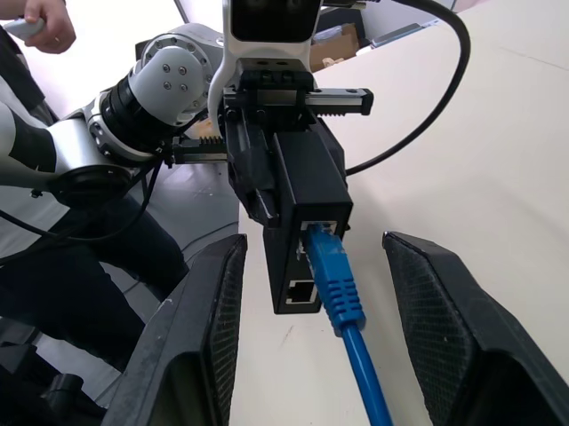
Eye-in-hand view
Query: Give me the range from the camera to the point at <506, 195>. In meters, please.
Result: Measured from the camera, the point at <506, 195> is 0.265m away.
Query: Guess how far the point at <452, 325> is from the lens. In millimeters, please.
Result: The distance from the camera to the point at <452, 325> is 64mm.
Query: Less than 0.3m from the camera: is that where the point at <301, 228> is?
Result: Yes
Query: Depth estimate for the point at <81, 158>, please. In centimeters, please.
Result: The point at <81, 158> has a depth from the camera of 27.8cm.
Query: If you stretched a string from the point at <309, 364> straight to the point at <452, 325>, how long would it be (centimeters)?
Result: The distance of the point at <309, 364> from the point at <452, 325> is about 16.8cm.
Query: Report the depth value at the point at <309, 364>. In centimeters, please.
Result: The estimated depth of the point at <309, 364> from the camera is 21.5cm.
